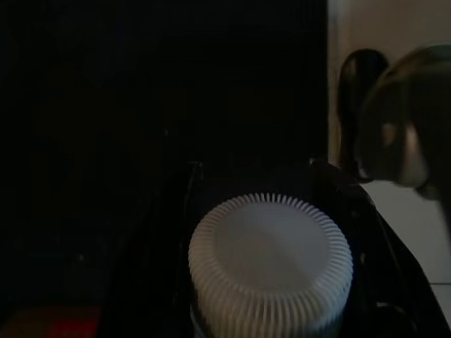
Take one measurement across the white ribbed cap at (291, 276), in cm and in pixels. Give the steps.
Actual size ≈ 2.6 cm
Edge pixels: (197, 292), (352, 266)
Apparent size = sqrt((352 - 197)^2 + (292 - 266)^2) = 157 px
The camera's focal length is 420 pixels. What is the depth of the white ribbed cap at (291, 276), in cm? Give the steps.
Depth = focal length * actual size / apparent size = 420 * 2.6 / 157 = 7.0 cm
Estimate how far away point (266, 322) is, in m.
0.063
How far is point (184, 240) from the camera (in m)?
0.079
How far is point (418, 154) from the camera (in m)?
0.234
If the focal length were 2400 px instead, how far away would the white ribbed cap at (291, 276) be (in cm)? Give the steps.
Depth = focal length * actual size / apparent size = 2400 * 2.6 / 157 = 39.7 cm
